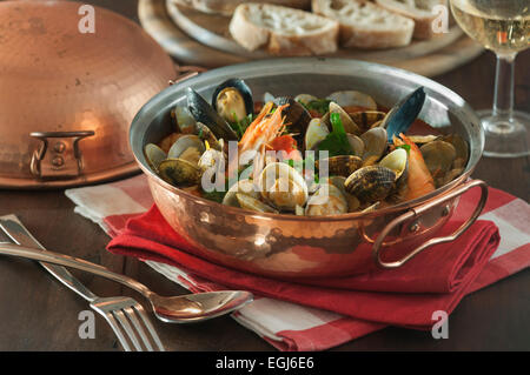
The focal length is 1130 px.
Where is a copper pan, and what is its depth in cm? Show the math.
Position in the image: (313, 234)
Edge pixels: (151, 185), (479, 181)
Apparent span = √((479 − 151)² + (185 − 181)²) = 328 px
Physical span ≈ 22.9 cm
Depth = focal length × physical span / apparent span = 1130 × 22.9 / 328 = 78.9 cm
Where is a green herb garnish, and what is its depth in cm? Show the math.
Position in the image: (336, 139)
Edge pixels: (336, 113), (336, 155)
Apparent span = 155 − 113 = 42 px
Physical span ≈ 3.1 cm
Depth = focal length × physical span / apparent span = 1130 × 3.1 / 42 = 83.4 cm
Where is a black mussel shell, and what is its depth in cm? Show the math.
Position in the image: (404, 113)
Edge pixels: (388, 138), (423, 88)
Apparent span = √((423 − 388)² + (138 − 88)²) = 61 px
Physical span ≈ 4.7 cm
Depth = focal length × physical span / apparent span = 1130 × 4.7 / 61 = 87.1 cm
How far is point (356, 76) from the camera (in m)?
0.935
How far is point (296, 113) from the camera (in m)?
0.871
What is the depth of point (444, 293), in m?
0.796
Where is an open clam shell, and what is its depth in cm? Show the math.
Position in the image: (283, 186)
Edge pixels: (262, 171), (304, 203)
Apparent span = √((304 − 262)² + (203 − 171)²) = 53 px
Physical span ≈ 3.7 cm
Depth = focal length × physical span / apparent span = 1130 × 3.7 / 53 = 78.9 cm
